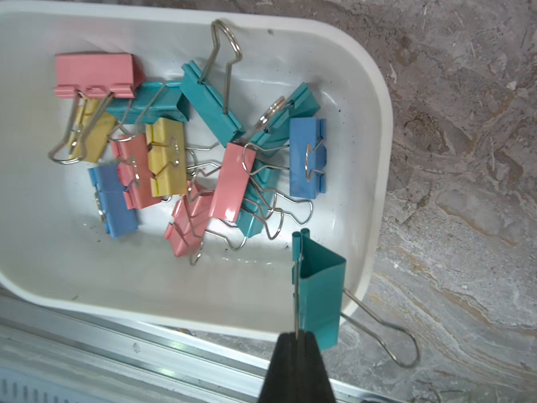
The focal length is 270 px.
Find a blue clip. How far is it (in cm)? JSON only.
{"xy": [120, 219], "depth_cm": 21.0}
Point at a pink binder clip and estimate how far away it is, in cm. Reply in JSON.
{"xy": [131, 149], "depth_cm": 19.3}
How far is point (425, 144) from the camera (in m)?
0.197
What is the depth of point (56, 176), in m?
0.208
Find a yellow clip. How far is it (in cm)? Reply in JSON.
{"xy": [166, 137], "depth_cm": 18.9}
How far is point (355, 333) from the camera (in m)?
0.227
